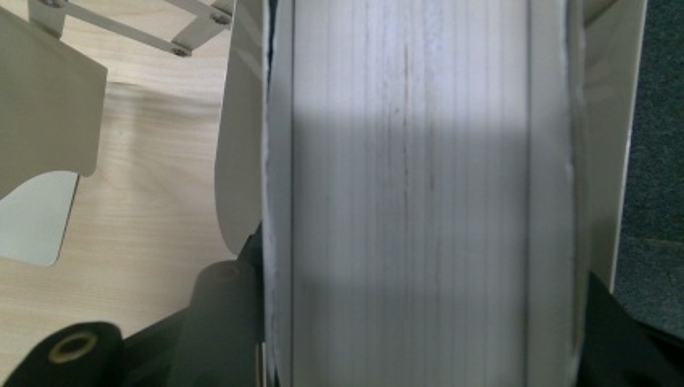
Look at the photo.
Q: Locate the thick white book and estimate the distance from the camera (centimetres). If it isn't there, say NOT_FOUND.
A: x=420, y=184, 6.4 centimeters
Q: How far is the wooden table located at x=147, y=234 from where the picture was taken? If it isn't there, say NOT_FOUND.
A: 25.7 centimeters
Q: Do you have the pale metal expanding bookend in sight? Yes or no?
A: yes
